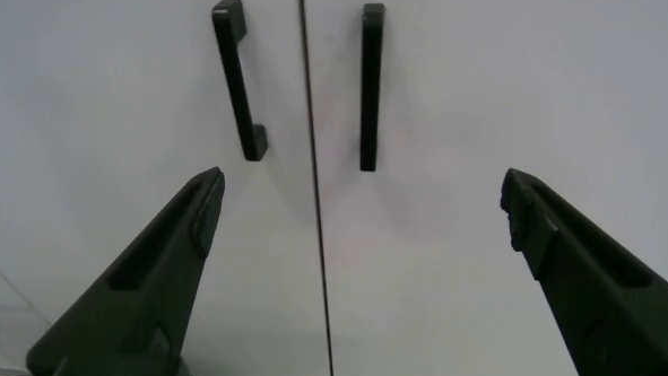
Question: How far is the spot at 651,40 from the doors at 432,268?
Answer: 20.7 cm

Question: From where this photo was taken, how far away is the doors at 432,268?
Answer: 31.1 cm

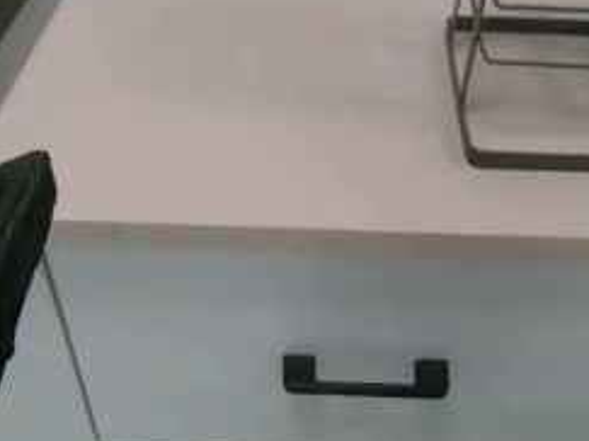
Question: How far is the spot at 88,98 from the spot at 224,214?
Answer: 13.7 cm

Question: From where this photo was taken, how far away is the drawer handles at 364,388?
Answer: 46.1 cm

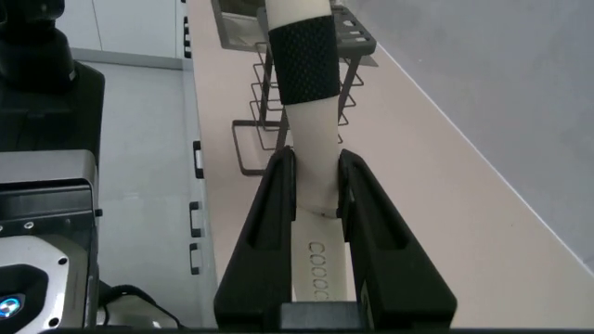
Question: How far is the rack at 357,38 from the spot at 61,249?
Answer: 39.8 cm

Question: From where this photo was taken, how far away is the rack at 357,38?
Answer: 32.8 cm

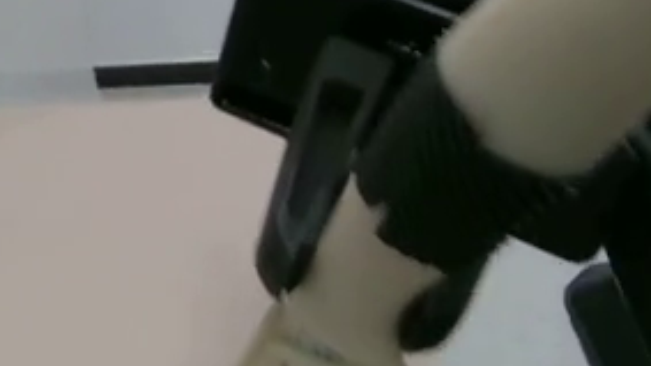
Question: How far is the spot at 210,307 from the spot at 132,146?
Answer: 28.2 cm

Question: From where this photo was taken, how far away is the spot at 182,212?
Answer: 72.5 cm

